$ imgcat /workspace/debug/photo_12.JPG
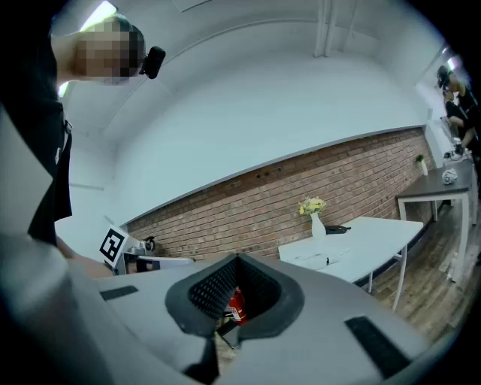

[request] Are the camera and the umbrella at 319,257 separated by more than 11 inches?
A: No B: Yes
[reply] B
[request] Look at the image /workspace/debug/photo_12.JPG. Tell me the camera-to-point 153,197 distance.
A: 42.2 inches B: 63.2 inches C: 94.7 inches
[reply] A
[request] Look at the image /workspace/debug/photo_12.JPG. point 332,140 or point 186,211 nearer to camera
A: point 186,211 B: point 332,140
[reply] B
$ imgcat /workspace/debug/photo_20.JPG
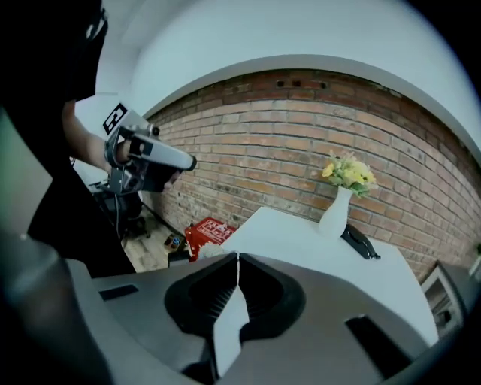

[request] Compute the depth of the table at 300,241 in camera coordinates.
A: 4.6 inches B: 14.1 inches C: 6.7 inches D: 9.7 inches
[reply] B
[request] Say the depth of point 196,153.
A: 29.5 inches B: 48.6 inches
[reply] A
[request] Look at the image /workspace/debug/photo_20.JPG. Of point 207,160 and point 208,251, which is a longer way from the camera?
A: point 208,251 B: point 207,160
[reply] B
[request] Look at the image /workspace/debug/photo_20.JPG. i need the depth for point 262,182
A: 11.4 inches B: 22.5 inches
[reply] B
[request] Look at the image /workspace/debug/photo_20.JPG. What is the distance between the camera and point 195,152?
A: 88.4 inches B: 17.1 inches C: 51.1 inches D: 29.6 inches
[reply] D
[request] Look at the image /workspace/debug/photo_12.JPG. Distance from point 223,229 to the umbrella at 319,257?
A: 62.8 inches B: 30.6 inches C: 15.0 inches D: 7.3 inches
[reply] B
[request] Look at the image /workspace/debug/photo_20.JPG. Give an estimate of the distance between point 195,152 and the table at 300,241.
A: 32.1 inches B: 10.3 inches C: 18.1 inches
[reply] A
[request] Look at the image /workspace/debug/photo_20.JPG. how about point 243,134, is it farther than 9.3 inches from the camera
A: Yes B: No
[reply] A
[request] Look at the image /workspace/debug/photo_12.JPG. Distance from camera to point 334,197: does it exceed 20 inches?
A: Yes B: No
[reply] A
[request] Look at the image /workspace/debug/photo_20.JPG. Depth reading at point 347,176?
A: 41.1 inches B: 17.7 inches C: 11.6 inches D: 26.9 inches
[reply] C
